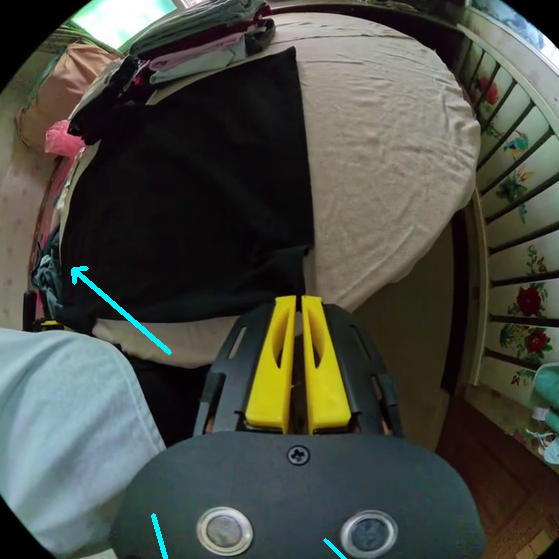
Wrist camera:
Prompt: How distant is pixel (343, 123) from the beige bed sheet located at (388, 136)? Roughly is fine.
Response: ~8 cm

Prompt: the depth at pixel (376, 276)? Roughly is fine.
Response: ~24 cm

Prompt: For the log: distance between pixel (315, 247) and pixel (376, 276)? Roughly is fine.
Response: ~9 cm

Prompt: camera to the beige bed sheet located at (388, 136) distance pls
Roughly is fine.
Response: ~25 cm

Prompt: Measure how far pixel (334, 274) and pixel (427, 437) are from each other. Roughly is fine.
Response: ~146 cm

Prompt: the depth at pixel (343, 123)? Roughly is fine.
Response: ~27 cm

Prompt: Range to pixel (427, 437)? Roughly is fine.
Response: ~83 cm

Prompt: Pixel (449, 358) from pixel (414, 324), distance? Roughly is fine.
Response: ~31 cm

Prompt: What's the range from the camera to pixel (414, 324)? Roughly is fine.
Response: ~98 cm

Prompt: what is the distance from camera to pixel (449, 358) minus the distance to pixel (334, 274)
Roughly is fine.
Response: ~60 cm

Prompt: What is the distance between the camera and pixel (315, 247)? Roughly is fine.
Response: ~26 cm

